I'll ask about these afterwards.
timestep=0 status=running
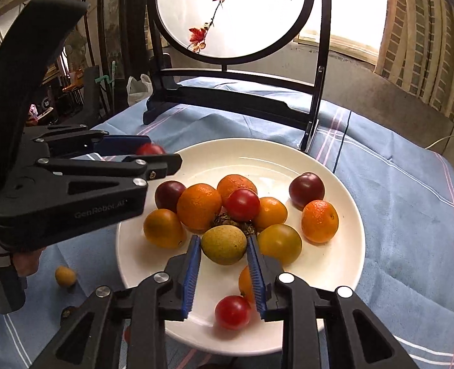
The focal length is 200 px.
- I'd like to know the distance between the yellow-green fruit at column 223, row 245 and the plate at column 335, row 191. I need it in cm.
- 16.6 centimetres
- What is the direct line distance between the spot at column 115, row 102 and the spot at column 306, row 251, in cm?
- 182.5 centimetres
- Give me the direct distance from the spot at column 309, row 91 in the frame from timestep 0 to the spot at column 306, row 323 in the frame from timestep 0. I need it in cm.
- 30.2 centimetres
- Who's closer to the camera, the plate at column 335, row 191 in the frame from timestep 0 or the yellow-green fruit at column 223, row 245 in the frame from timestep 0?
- The yellow-green fruit
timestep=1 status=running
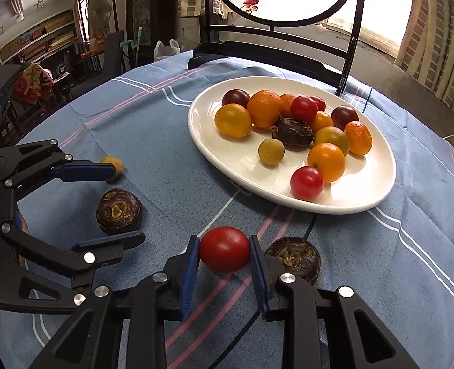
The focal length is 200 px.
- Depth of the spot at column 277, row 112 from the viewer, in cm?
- 20.2 centimetres
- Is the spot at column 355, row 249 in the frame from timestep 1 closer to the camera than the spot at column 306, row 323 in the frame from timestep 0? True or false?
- False
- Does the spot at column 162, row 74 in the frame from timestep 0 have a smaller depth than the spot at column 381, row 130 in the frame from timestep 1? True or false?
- False
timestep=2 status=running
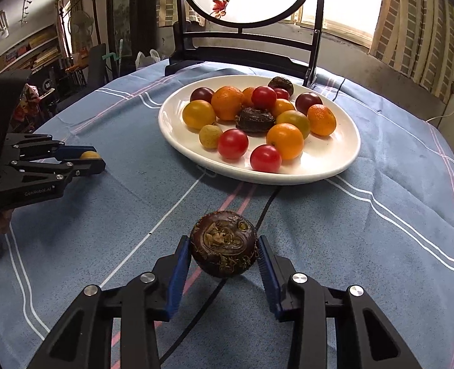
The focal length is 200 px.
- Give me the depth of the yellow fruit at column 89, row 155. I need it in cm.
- 18.4 centimetres
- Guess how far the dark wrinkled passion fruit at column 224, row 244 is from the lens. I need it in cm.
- 10.6 centimetres
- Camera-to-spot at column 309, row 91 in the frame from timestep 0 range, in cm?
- 26.1 centimetres
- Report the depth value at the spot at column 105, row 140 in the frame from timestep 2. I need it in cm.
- 24.1 centimetres
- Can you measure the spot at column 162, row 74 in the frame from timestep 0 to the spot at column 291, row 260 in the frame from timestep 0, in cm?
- 43.6 centimetres
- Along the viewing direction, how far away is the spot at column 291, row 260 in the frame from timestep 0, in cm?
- 15.5 centimetres
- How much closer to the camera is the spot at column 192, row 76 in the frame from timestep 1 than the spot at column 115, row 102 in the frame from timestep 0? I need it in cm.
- 106.5 centimetres
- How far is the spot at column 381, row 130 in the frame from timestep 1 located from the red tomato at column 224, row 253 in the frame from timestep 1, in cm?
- 36.8 centimetres
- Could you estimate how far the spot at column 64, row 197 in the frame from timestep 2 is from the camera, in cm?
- 17.3 centimetres
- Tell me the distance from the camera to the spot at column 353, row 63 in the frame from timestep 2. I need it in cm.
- 70.2 centimetres
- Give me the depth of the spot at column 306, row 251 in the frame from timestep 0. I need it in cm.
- 18.0 centimetres
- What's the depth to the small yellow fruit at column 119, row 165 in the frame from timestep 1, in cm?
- 18.0 centimetres
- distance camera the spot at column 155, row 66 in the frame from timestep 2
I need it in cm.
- 47.7 centimetres
